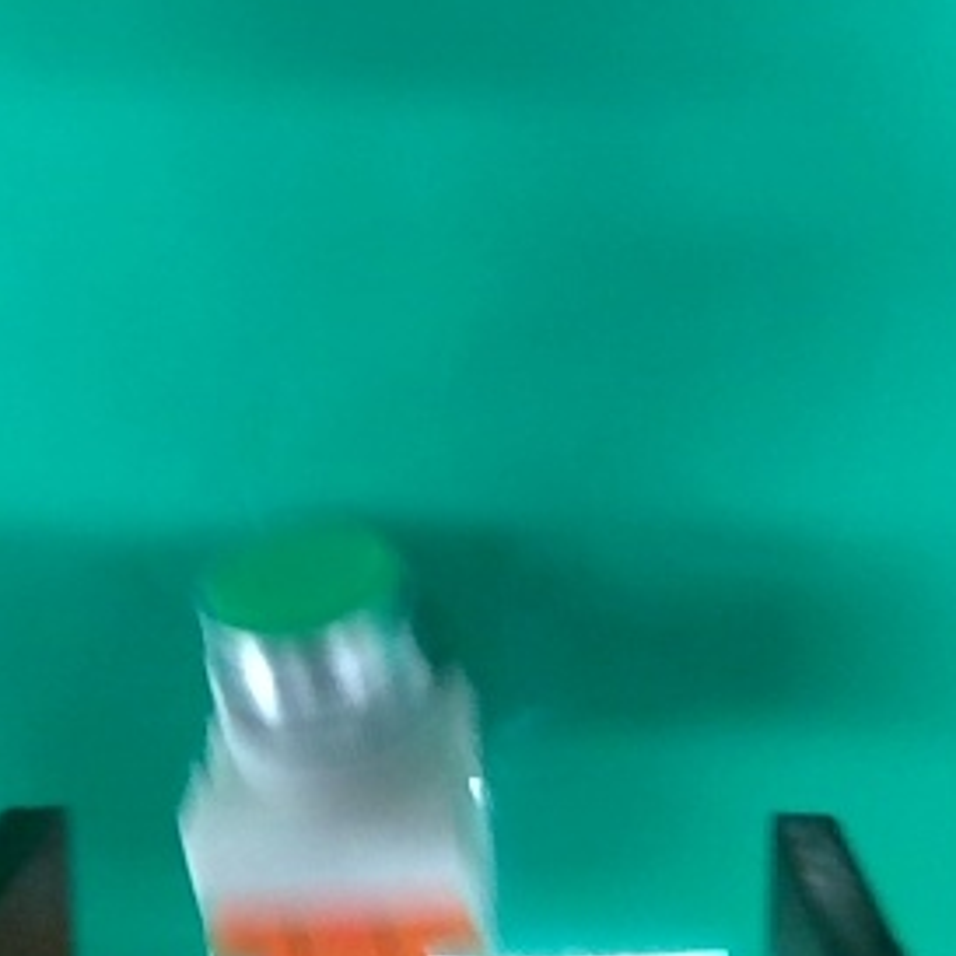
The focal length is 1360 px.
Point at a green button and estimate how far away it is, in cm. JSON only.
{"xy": [299, 583], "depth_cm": 18.3}
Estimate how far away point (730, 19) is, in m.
0.16
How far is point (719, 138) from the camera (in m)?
0.17
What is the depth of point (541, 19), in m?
0.16
